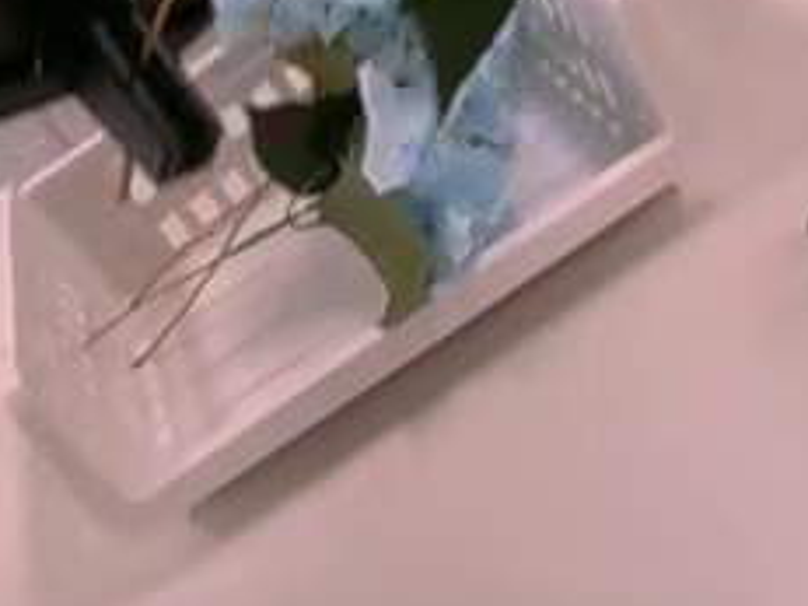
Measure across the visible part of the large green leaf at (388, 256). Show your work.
Real span: about 7.1 cm
Endpoints: (340, 179), (418, 304)
Apparent span = sqrt((418 - 340)^2 + (304 - 179)^2) = 147 px
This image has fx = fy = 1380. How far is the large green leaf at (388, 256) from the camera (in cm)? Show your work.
Distance from the camera = focal length * real span / apparent span = 1380 * 7.1 / 147 = 66.7 cm
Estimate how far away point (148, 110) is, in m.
0.43
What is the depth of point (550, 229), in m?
0.66
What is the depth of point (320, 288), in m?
0.80
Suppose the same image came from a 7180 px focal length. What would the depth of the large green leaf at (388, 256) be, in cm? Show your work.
Distance from the camera = focal length * real span / apparent span = 7180 * 7.1 / 147 = 346.8 cm
